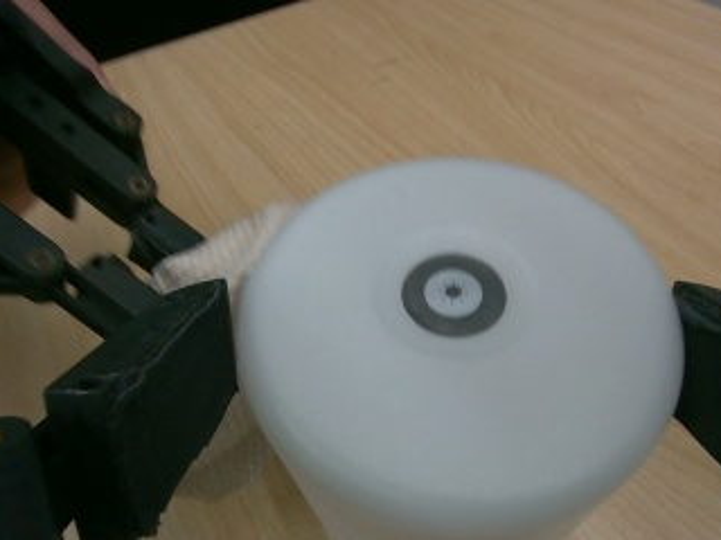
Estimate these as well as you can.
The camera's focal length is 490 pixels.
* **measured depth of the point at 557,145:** 30 cm.
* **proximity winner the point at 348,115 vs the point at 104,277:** The point at 104,277.
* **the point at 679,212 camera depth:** 26 cm.
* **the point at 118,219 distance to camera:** 15 cm.
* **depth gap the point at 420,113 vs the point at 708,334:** 27 cm.
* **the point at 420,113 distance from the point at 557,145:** 10 cm.
